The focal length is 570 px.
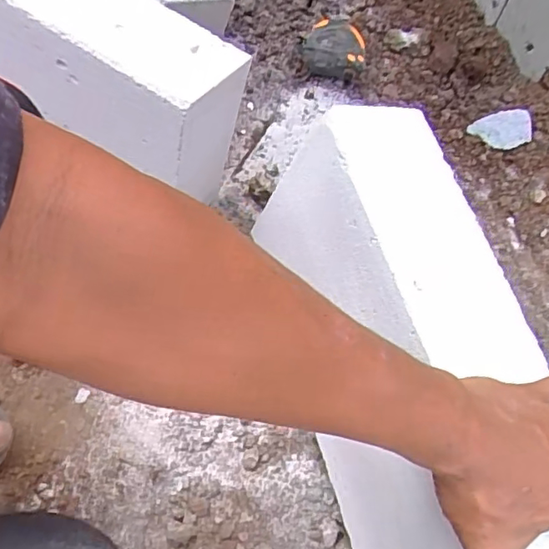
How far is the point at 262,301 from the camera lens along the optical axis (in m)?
0.224

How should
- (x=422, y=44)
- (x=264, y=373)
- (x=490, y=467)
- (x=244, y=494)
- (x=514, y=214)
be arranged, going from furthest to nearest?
(x=422, y=44) > (x=514, y=214) > (x=244, y=494) > (x=490, y=467) > (x=264, y=373)

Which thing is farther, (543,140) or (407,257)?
(543,140)

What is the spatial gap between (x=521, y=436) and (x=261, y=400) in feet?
0.557

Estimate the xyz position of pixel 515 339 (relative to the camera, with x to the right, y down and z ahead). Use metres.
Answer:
(0.175, 0.047, 0.413)

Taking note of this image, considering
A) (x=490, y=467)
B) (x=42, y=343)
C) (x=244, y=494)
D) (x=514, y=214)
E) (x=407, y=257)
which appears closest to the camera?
(x=42, y=343)

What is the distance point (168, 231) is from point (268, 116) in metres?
0.553

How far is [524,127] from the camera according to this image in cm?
69.1

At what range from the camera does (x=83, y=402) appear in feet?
1.841

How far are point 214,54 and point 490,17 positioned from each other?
453 millimetres

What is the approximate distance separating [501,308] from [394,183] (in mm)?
123

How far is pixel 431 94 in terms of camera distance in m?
0.750

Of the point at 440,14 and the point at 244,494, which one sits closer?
the point at 244,494

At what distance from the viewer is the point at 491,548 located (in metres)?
0.311

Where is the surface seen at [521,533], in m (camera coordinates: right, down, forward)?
(0.136, 0.142, 0.310)

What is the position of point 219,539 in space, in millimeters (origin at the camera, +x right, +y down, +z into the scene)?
(-51, 245, 523)

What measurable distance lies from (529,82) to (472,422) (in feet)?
1.952

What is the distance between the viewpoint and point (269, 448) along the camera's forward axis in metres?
0.560

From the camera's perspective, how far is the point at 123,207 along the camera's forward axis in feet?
0.621

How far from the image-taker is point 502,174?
0.686 metres

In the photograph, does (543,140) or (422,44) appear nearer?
(543,140)

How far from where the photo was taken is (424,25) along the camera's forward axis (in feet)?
2.509
